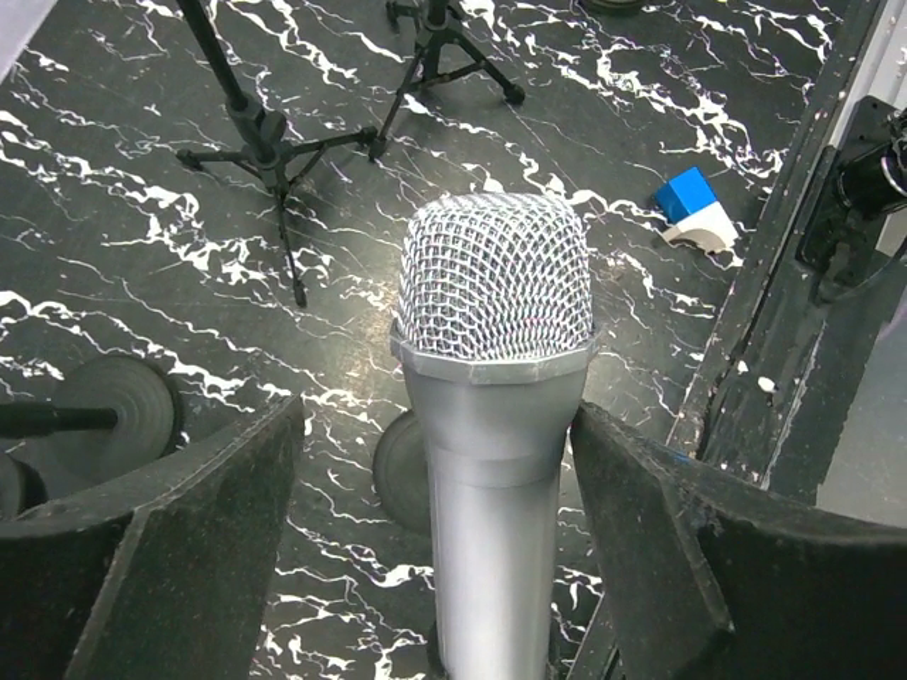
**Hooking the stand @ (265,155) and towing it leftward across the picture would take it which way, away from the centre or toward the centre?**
away from the centre

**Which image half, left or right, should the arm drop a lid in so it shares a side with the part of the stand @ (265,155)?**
left

